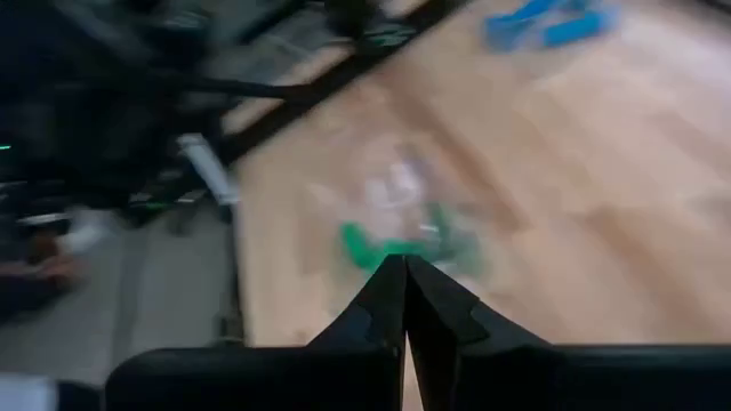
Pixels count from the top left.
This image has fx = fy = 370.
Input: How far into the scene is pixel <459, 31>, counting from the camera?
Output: Around 66.7 centimetres
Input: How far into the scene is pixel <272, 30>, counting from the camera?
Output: Around 102.5 centimetres
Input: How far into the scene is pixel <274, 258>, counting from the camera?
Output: Around 59.4 centimetres
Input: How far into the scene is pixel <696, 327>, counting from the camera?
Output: Around 32.3 centimetres
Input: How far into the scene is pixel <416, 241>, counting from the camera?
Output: Around 49.3 centimetres
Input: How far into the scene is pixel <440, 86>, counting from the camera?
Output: Around 61.9 centimetres
